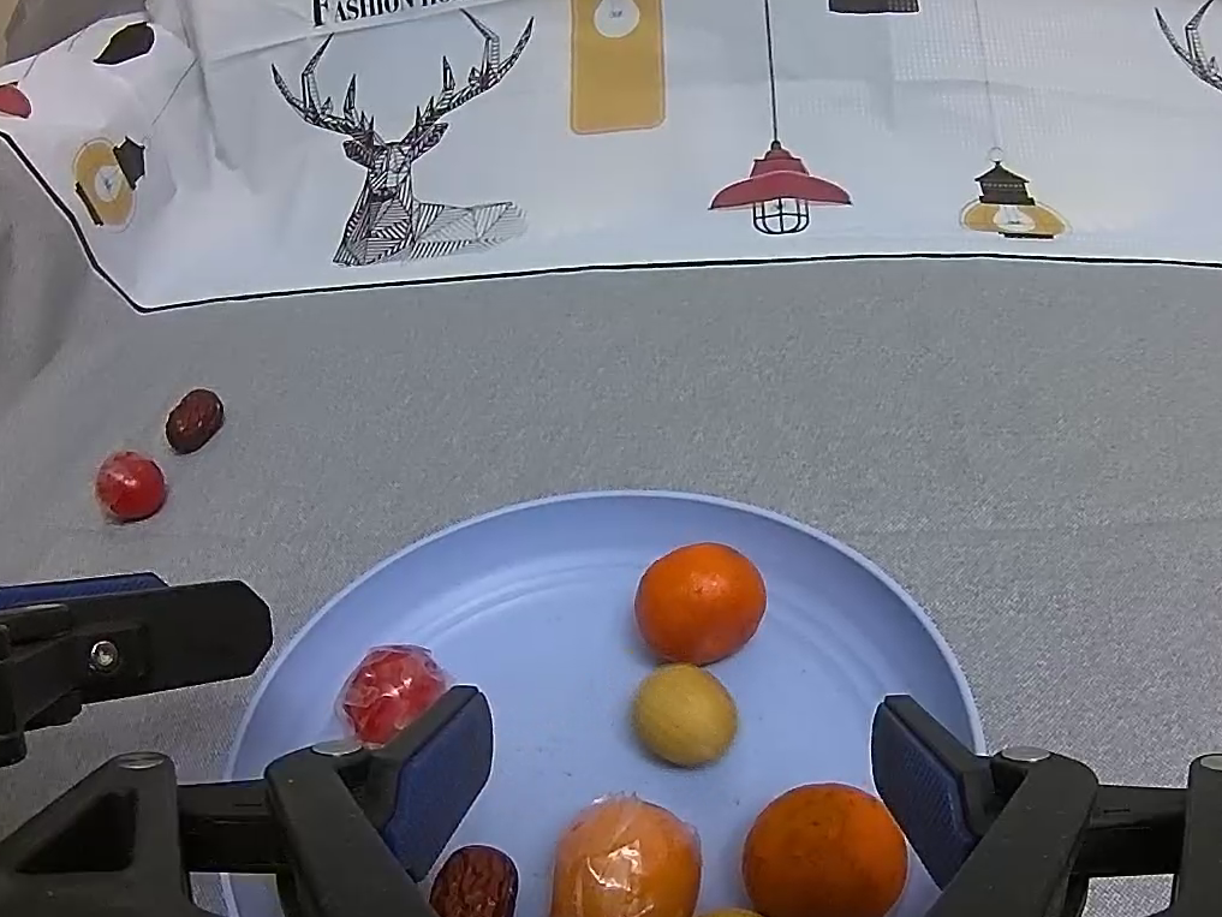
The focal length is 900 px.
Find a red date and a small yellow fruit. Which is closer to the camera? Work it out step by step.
Red date: pixel (476, 898), depth ≈ 19.5 cm
Small yellow fruit: pixel (683, 715), depth ≈ 23.3 cm
Depths: 19.5 < 23.3
Closer to the camera: red date
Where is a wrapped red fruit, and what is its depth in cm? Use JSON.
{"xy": [392, 691], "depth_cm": 23.8}
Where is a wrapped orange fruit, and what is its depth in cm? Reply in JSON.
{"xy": [626, 877], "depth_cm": 18.5}
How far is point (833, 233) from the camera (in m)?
0.49
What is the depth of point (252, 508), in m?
0.35
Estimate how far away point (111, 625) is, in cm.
13.3
